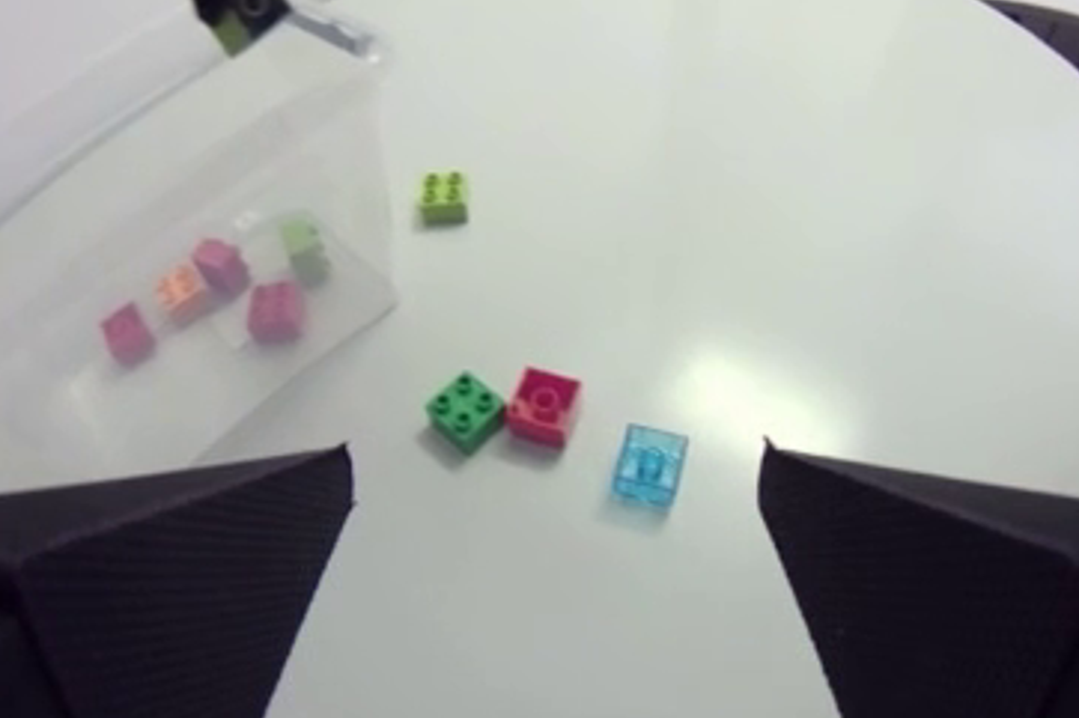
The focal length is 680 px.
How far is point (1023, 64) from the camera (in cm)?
60.2
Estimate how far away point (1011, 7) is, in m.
0.728
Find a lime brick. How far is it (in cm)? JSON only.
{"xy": [445, 192], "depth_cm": 45.4}
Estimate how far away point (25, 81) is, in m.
0.485
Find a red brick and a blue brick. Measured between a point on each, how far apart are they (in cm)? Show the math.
Red brick: at (543, 409), depth ≈ 34.5 cm
Blue brick: at (651, 472), depth ≈ 32.2 cm
Difference across the image ≈ 6.0 cm
Depth difference = 34.5 - 32.2 = 2.3 cm
Straight-line distance = sqrt(difference across the image^2 + depth difference^2) = sqrt(6.0^2 + 2.3^2) = 6.4 cm
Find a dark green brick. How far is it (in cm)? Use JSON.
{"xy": [469, 409], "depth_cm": 34.9}
